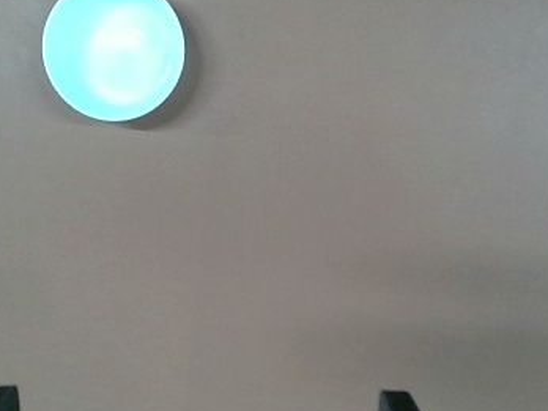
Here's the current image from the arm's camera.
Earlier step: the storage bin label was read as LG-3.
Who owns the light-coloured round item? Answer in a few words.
Can't tell from the photo
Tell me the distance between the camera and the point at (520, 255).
about 22.9 in
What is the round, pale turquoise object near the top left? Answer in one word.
Bowl
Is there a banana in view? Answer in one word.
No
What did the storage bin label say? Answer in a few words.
It said LG-3
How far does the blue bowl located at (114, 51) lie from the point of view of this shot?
about 21.0 in
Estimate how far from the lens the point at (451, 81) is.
about 21.8 in
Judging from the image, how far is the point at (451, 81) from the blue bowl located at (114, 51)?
about 12.0 in
